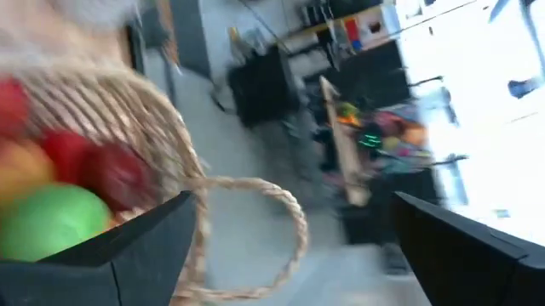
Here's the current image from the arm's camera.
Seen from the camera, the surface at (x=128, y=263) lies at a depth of 0.06 m.
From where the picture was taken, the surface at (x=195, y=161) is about 0.28 m away.
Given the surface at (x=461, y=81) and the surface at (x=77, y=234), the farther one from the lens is the surface at (x=461, y=81).
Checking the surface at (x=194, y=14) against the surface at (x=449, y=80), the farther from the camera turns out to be the surface at (x=449, y=80).
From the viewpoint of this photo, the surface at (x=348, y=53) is 3.64 m away.
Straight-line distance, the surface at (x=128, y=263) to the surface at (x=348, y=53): 3.98 m.
